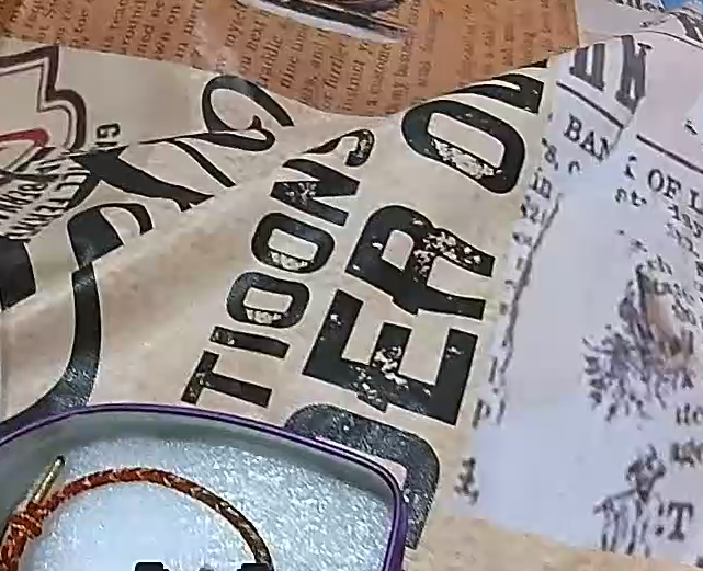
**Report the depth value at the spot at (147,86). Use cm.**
Around 32.6 cm.

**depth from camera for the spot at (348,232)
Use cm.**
Around 19.5 cm.

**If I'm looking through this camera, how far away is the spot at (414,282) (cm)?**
Around 19.1 cm.

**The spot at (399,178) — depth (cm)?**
Around 20.3 cm.

